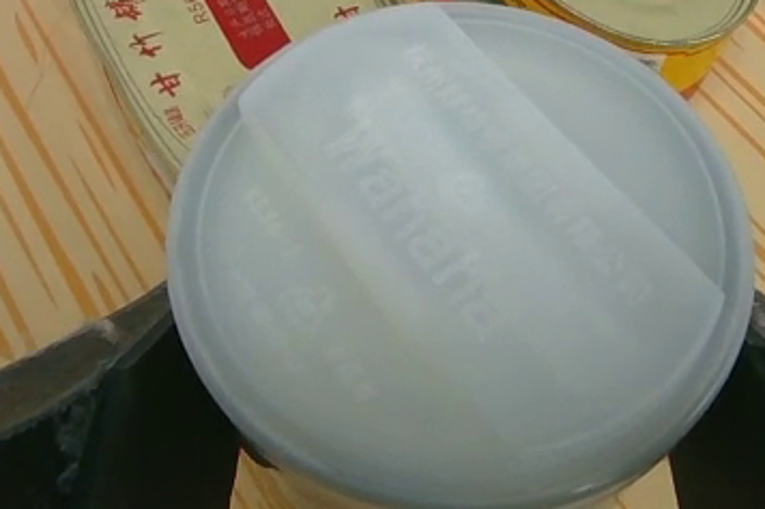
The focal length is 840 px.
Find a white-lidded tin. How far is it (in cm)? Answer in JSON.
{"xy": [458, 241], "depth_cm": 9.2}
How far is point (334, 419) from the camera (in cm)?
8.1
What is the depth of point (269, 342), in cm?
8.6
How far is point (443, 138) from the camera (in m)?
0.10
